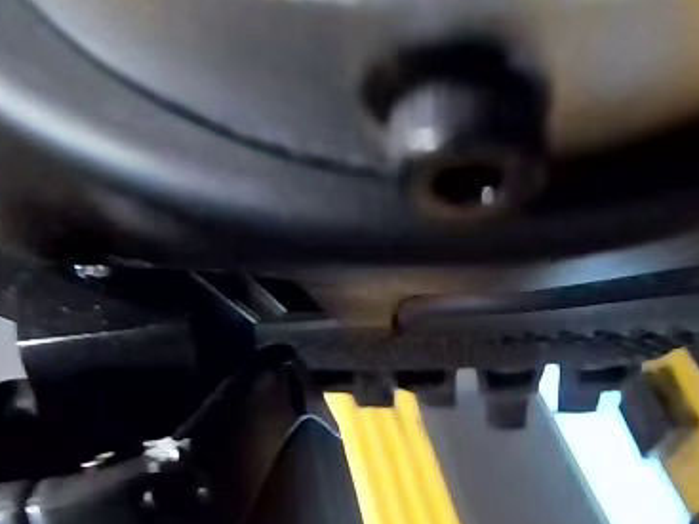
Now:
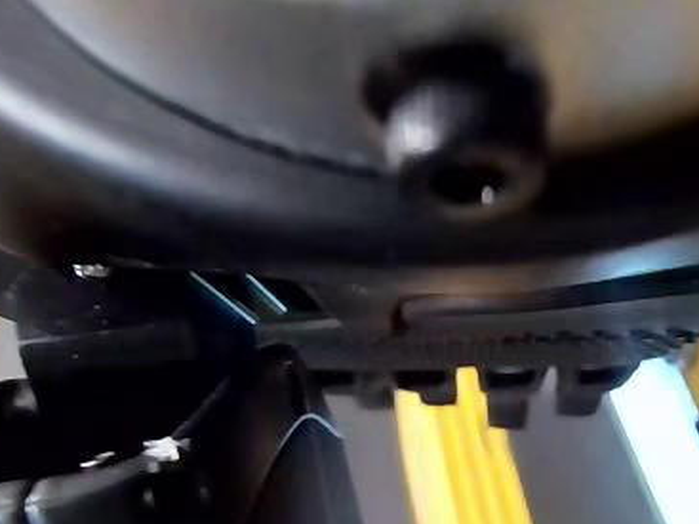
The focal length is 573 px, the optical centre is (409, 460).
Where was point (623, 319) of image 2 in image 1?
on the gripper
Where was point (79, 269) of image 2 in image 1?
on the gripper
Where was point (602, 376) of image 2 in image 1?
on the gripper
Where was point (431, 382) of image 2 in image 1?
on the gripper
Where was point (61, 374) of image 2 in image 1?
on the gripper
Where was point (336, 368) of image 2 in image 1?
on the gripper
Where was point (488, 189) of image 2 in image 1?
on the gripper
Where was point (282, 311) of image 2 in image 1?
on the gripper
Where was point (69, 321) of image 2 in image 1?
on the gripper
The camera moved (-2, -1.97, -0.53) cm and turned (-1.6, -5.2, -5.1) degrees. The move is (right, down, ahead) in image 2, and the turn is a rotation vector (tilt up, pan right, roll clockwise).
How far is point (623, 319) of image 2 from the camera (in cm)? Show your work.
In image 1: it moves with the camera, so can't triangulate
Estimated depth ≈ 6.7 cm
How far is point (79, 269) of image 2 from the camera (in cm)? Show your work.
In image 1: it moves with the camera, so can't triangulate
Estimated depth ≈ 6.1 cm
